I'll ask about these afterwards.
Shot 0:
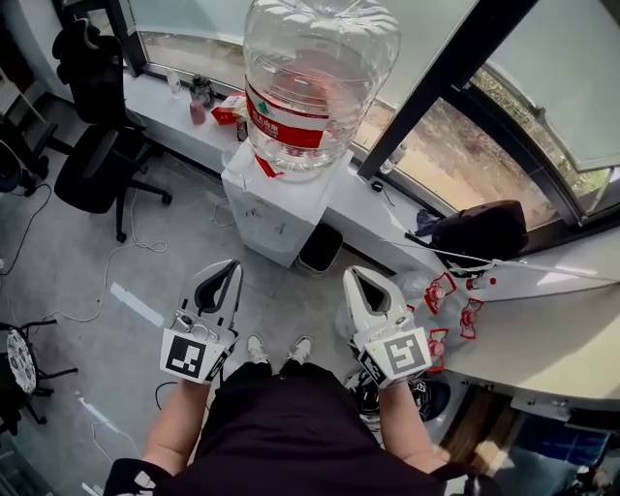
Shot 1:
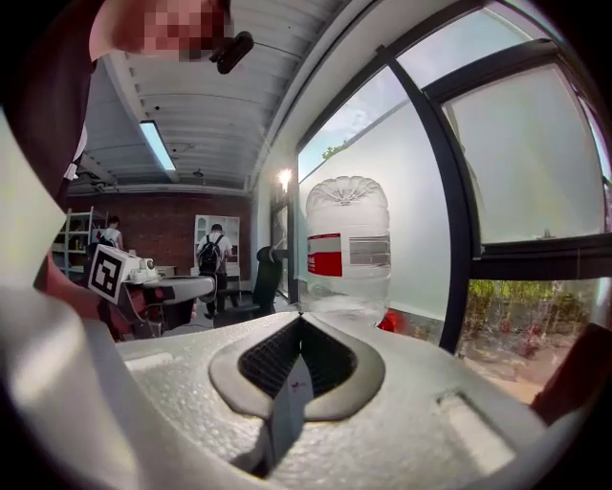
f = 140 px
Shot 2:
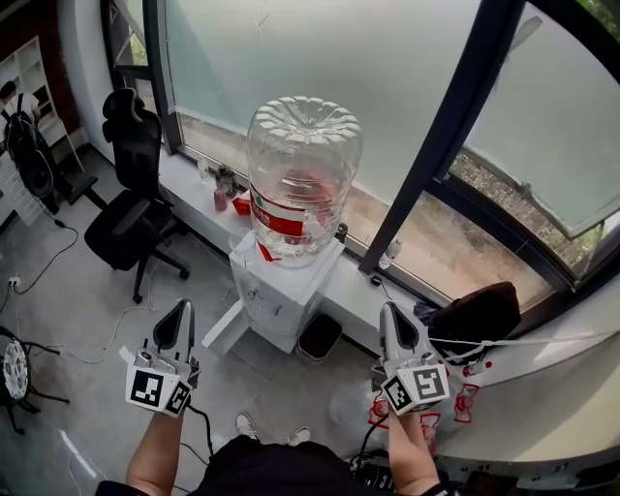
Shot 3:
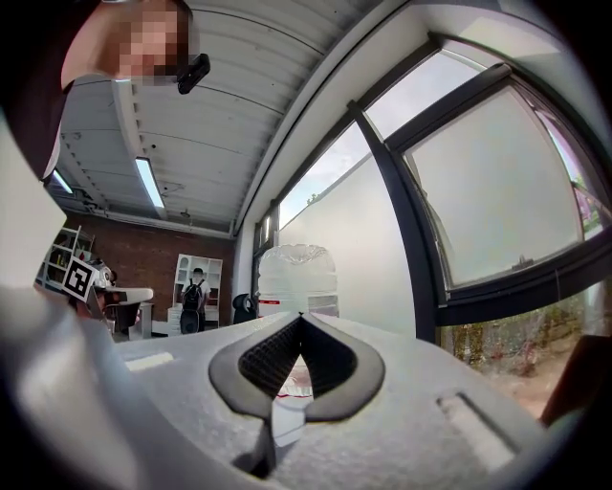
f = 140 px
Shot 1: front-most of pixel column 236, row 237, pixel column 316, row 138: Pixel column 316, row 138
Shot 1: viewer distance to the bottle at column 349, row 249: 0.32 meters
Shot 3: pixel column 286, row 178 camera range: 1.78 meters
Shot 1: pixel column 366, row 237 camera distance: 0.31 meters
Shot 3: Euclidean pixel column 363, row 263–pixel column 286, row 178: 1.48 meters
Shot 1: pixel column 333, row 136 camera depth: 1.20 meters
